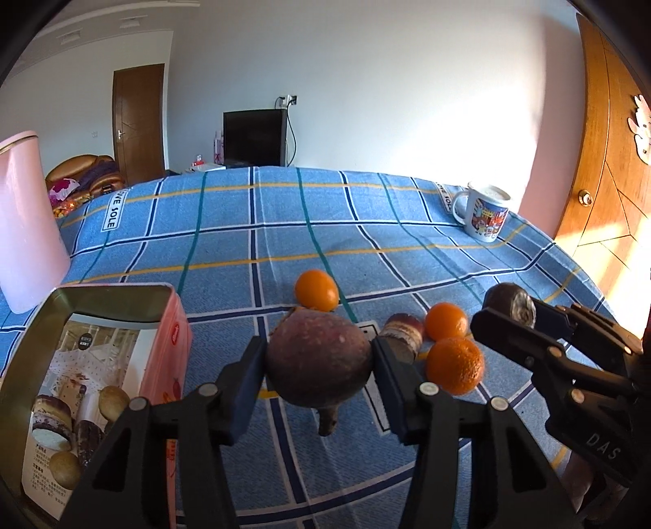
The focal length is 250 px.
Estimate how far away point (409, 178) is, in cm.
45.1
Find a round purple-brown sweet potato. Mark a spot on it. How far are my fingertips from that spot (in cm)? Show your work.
Where the fingertips would meet: at (318, 343), depth ≈ 13.1 cm
Round purple-brown sweet potato: at (320, 360), depth ≈ 9.4 cm
Forward = object depth - fingertip depth = 9.4 - 13.1 = -3.7 cm
Right of the fingertips ≈ 0.1 cm
Down from the fingertips ≈ -0.3 cm
Total distance = √(forward² + right² + down²) = √((-3.7)² + 0.1² + (-0.3)²) = 3.7 cm
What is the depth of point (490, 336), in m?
0.099
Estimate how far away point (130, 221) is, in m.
0.287
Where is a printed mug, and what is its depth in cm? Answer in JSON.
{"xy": [482, 219], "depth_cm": 37.6}
